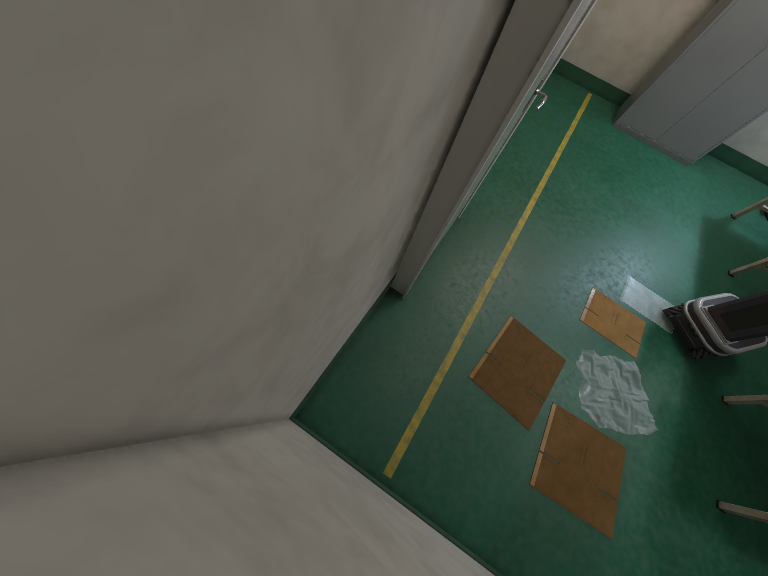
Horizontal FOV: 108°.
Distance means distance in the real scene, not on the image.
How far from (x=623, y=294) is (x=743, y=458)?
3.951ft

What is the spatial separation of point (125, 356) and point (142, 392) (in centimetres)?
7.3

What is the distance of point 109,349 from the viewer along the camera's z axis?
0.220 metres

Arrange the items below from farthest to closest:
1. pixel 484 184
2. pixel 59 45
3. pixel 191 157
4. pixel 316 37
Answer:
pixel 484 184 → pixel 316 37 → pixel 191 157 → pixel 59 45

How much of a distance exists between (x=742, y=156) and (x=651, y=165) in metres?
1.126

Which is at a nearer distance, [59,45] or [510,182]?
[59,45]

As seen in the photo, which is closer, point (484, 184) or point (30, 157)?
point (30, 157)

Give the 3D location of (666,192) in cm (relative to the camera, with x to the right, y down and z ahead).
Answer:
(281.8, -95.2, 279.4)

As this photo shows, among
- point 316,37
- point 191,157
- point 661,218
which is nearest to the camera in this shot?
point 191,157

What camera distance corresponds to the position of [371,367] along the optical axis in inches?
66.11

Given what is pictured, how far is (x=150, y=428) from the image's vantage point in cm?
33.9

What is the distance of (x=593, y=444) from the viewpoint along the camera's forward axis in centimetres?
169.3

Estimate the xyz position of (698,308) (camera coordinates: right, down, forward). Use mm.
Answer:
(2183, 142, 1945)

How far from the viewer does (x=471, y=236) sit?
7.196 ft

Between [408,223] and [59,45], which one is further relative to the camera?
[408,223]

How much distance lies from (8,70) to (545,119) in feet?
12.534

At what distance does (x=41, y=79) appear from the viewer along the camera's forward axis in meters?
0.114

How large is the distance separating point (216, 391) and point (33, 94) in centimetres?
42.7

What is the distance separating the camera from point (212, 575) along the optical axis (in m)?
0.235

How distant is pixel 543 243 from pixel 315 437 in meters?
2.164

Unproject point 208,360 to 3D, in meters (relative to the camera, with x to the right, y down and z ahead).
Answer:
(-0.229, 0.095, 0.365)

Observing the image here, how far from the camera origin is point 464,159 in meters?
0.906

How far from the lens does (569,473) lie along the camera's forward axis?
1.607m
